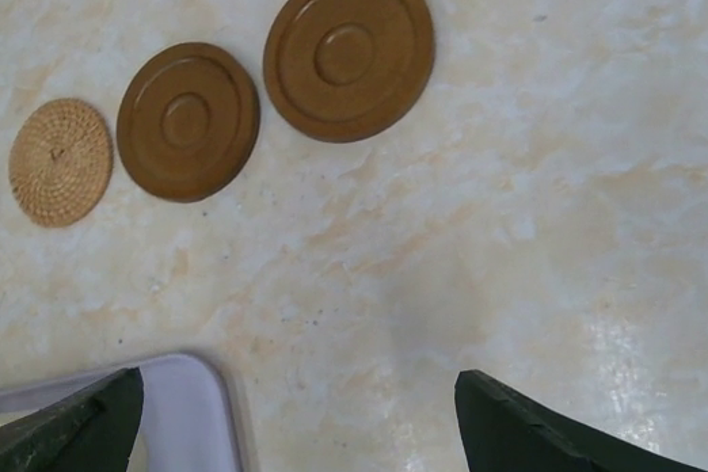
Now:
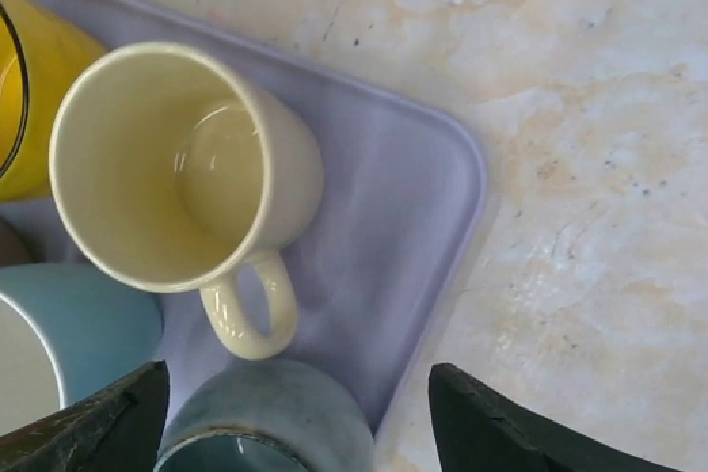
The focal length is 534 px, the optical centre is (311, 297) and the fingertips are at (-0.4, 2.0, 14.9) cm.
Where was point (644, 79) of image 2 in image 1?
[270, 264]
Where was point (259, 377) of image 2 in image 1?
out of view
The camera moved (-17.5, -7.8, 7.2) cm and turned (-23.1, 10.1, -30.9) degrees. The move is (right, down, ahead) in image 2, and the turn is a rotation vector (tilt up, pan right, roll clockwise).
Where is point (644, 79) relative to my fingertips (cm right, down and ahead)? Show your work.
In image 1: (270, 264)
Lens distortion: small
With the camera's turn undone = (270, 264) rotated by (23.1, -10.1, 30.9) degrees = (255, -12)
Shift in x = 255 − 644 = -389 px
Pixels from centre = 255 − 311 = -56 px
Depth = (focal length × move right − pixels from centre × move ahead) / shift = (534 × (-17.5) − (-56) × 7.2) / (-389) = (-9345 − (-403.2)) / (-389) = -8941.8 / (-389) = 23.0 cm
Right of the camera ≈ 14.6 cm
Down from the camera ≈ -9.5 cm
Offset = (right, down, depth) − fingertips = (14.6, -9.5, 23.0) − (-0.4, 2.0, 14.9) = (15.0, -11.5, 8.1) cm
Between the fingers? no
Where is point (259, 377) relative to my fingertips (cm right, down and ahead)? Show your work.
In image 1: out of view, so can't triangulate
Depth ≈ 22.5 cm
Right of the camera = (x − centre x) × depth / focal length = (259 − 311) × 22.5 / 534 = -2.2 cm
Down from the camera = (y − centre y) × depth / focal length = (377 − 297) × 22.5 / 534 = 3.4 cm
Offset = (right, down, depth) − fingertips = (-2.2, 3.4, 22.5) − (-0.4, 2.0, 14.9) = (-1.8, 1.4, 7.6) cm
Between the fingers? no
